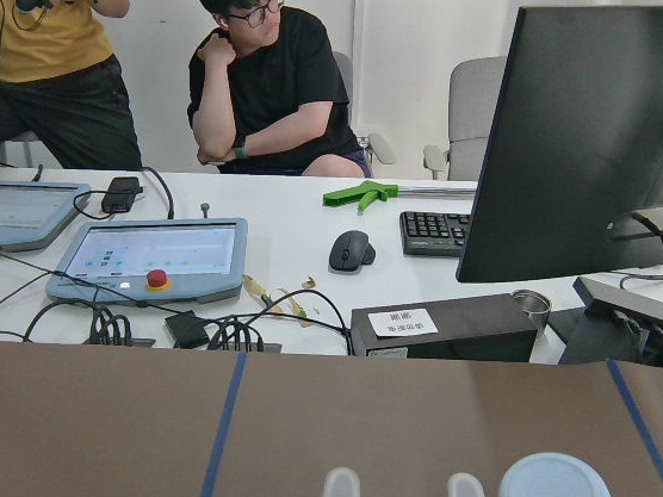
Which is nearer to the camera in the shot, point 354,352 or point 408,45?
point 354,352

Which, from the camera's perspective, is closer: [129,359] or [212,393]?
[212,393]

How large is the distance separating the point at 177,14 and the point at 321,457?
2140mm

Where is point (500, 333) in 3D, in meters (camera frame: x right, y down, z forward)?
(0.213, 0.107, 0.701)

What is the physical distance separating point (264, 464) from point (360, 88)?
208.0cm

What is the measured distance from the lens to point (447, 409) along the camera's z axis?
0.546 m

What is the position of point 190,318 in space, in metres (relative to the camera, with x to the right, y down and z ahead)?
(-0.204, 0.102, 0.791)

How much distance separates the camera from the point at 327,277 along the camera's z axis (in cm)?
90.8

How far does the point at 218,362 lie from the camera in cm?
59.2

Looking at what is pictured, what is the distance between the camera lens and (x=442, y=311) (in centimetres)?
73.4

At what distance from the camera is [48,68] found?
4.832 ft

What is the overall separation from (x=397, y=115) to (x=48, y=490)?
2.184 meters

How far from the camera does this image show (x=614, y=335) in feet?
2.430

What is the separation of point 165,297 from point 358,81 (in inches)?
69.45

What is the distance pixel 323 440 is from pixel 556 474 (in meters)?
0.247

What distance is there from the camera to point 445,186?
1.192 meters

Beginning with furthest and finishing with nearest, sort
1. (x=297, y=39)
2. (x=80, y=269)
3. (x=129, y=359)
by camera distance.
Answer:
(x=297, y=39), (x=80, y=269), (x=129, y=359)

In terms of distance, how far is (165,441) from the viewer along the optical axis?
0.504m

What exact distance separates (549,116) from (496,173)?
0.244ft

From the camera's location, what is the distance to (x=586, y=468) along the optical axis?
307mm

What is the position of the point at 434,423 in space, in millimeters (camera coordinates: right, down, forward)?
(99, 168, 530)

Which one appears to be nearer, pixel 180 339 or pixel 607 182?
pixel 607 182

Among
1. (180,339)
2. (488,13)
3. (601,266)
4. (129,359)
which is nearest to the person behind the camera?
(129,359)
